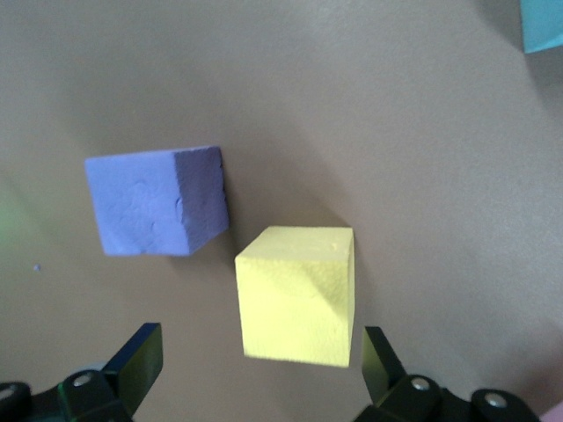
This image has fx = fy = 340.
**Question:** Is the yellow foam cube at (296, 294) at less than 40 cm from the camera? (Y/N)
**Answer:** Y

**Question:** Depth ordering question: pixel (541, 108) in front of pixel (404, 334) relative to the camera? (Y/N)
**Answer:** Y

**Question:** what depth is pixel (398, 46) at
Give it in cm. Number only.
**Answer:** 19.0

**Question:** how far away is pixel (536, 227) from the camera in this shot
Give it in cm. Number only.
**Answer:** 19.4

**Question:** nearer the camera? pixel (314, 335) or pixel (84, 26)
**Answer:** pixel (314, 335)

